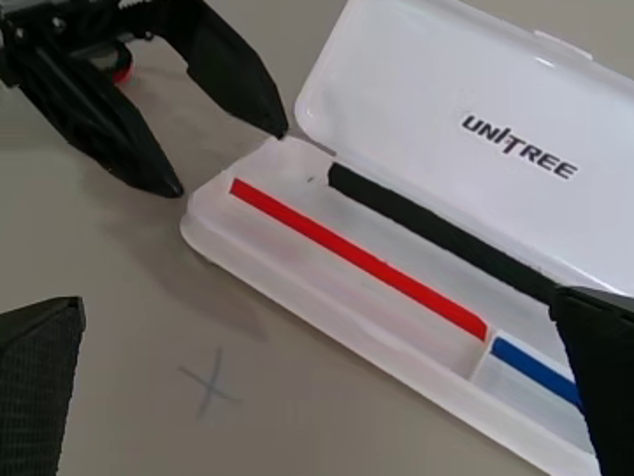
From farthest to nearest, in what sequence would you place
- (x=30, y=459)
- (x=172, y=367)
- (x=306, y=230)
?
(x=306, y=230)
(x=172, y=367)
(x=30, y=459)

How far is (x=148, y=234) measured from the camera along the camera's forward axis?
0.973 ft

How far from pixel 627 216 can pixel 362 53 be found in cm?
14.3

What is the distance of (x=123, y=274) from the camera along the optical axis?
276mm

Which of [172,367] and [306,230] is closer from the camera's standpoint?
[172,367]

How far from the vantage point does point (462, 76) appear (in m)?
0.33

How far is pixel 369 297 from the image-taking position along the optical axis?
11.48 inches

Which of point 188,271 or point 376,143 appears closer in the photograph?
point 188,271

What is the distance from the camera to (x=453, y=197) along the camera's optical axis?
33.5cm

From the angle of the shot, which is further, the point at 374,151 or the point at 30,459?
the point at 374,151

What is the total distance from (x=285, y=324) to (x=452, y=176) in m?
0.11

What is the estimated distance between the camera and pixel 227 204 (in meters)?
0.30

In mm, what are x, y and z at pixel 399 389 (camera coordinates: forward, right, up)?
(272, 32, -59)

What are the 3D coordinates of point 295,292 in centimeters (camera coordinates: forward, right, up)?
(27.7, -0.9, -2.2)

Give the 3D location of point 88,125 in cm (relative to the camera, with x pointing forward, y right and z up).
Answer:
(24.4, -8.2, 4.1)

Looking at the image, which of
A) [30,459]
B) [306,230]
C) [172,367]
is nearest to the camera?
[30,459]

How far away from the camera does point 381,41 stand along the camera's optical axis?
1.103ft

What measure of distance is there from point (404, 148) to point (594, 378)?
9.98 inches

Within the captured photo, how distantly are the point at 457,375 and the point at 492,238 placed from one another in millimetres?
78

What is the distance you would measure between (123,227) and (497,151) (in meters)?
0.17

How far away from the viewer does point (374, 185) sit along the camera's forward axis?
0.34 metres

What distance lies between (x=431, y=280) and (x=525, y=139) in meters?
0.08

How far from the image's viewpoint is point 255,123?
0.27 m
